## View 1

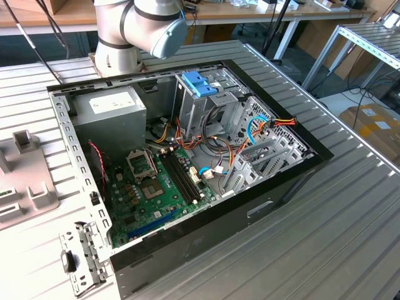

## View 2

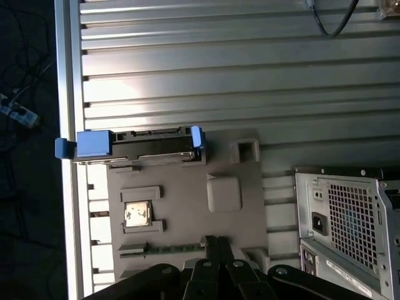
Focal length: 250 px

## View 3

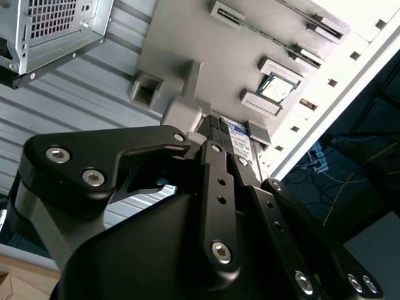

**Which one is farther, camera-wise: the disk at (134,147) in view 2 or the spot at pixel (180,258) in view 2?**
the spot at pixel (180,258) in view 2

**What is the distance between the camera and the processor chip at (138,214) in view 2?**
~33.6 centimeters

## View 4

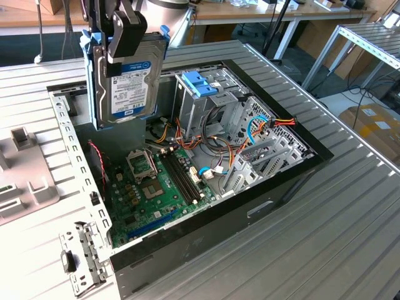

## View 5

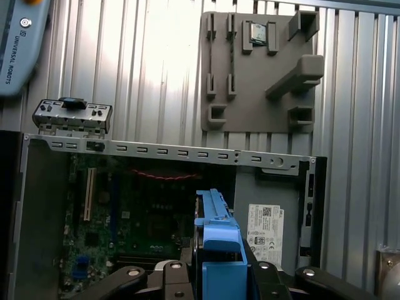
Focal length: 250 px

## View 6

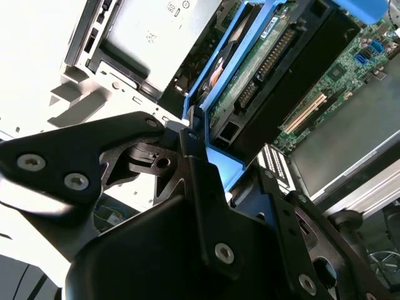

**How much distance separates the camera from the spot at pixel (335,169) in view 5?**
~45.6 centimeters

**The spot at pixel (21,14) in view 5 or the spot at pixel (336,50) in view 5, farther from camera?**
the spot at pixel (336,50) in view 5

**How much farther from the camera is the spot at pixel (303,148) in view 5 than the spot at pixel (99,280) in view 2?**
10.6 centimeters

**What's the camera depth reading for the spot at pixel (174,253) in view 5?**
~41.7 centimeters

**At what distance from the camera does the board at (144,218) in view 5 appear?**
~41.6 centimeters

